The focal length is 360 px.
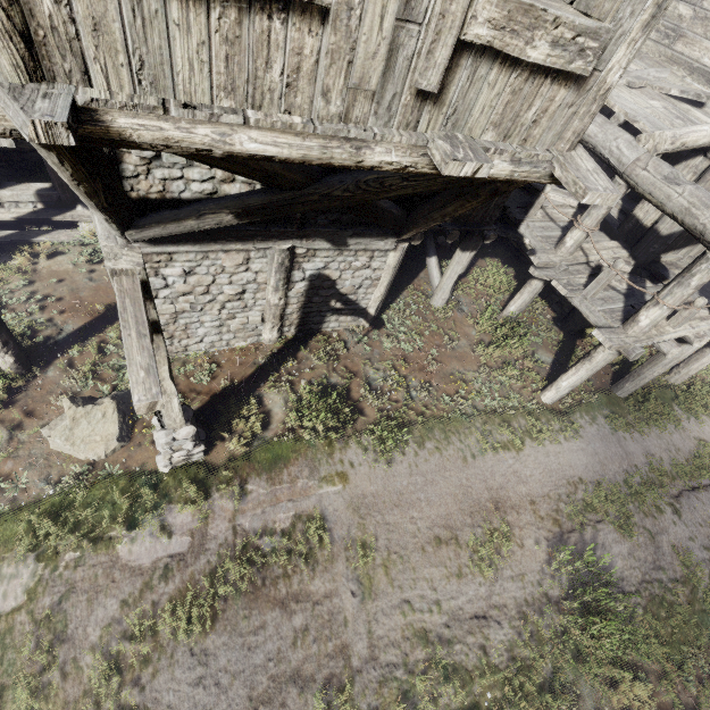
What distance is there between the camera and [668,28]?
27.3 feet

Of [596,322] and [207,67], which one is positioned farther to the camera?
[596,322]

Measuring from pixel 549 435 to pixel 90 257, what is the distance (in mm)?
12112

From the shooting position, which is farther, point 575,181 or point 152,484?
point 152,484

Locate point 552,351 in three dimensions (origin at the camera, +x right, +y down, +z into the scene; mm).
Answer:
(5623, -95, 10399)

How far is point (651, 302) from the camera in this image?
7035mm

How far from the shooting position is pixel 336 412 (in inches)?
311

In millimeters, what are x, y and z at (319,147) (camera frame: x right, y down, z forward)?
(-285, -1673, 2921)

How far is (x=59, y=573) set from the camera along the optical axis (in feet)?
17.8

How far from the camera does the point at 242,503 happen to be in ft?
21.0

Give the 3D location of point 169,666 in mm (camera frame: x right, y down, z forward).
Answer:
(-2613, 4389, 5109)

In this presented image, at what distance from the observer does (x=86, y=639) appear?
16.8 feet

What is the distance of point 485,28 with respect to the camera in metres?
2.63

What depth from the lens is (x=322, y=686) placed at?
529 cm

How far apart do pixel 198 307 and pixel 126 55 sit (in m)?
5.12

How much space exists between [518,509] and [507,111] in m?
6.97

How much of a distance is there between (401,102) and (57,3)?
222 cm

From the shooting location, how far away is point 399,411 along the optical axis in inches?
324

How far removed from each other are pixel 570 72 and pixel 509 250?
10169mm

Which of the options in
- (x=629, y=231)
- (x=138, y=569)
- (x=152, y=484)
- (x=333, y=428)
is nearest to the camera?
(x=138, y=569)

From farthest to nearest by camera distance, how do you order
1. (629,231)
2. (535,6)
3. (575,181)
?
(629,231)
(575,181)
(535,6)

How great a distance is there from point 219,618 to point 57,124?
20.8ft

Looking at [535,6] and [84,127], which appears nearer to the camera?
[84,127]
